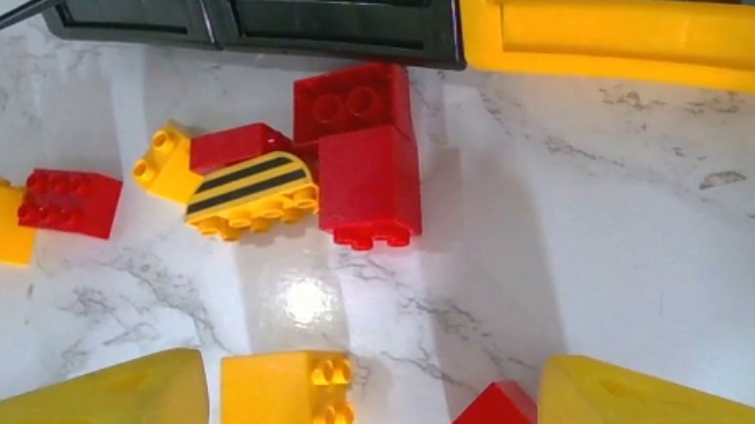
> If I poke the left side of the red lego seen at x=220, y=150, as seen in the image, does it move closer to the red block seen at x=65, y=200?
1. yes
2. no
2
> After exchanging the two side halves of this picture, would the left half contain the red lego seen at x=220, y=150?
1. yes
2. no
2
